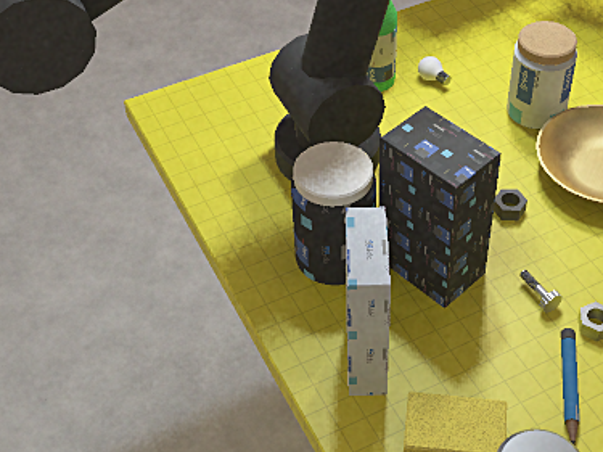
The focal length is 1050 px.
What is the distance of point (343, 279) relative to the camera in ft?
3.576

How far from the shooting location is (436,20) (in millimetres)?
1400

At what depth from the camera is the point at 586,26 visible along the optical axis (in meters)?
1.379

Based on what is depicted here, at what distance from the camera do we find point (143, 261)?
7.133 ft

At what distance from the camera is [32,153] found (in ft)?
7.873

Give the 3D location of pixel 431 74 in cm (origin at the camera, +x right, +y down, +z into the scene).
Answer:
(16.2, -18.8, 129.6)

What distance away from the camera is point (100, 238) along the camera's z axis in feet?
7.283

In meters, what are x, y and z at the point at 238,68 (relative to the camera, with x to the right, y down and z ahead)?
(-0.080, -0.202, 1.346)

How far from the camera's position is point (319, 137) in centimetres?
112.9

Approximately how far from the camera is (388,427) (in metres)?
0.990

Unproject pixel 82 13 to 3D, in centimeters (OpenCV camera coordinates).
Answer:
(-17.5, -16.9, 84.1)

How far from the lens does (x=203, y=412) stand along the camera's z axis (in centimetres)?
193.0
